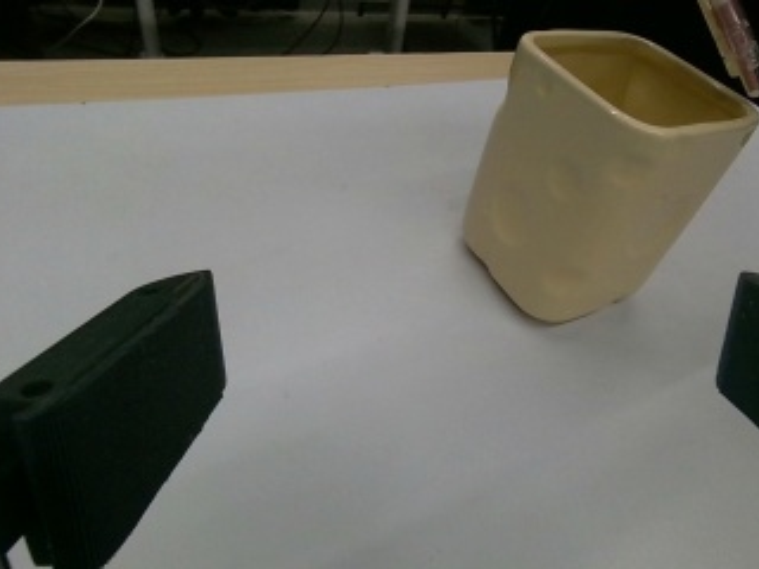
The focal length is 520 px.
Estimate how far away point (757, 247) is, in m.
0.341
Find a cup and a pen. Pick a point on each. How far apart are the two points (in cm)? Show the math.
Cup: pixel (598, 178), depth ≈ 19.3 cm
Pen: pixel (731, 48), depth ≈ 17.5 cm
Difference across the image ≈ 5.8 cm
Depth difference = 19.3 - 17.5 = 1.8 cm
Straight-line distance = sqrt(difference across the image^2 + depth difference^2) = sqrt(5.8^2 + 1.8^2) = 6.1 cm
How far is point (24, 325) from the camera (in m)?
0.198
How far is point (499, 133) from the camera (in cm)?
22.7
